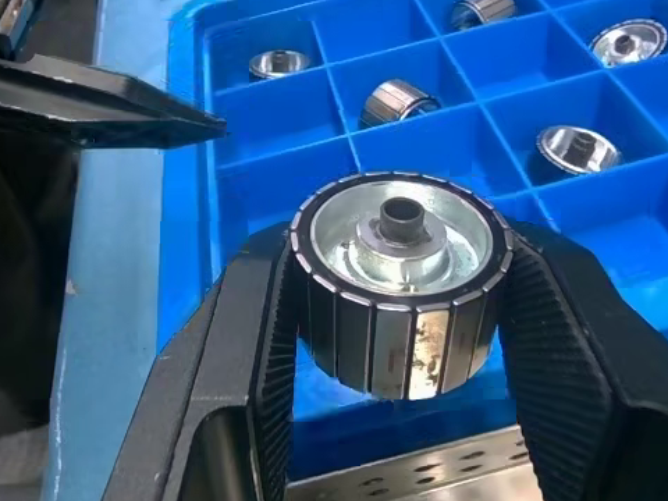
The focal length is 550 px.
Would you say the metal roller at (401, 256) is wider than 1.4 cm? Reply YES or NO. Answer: YES.
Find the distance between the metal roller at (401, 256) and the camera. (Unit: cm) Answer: Around 8.1 cm.
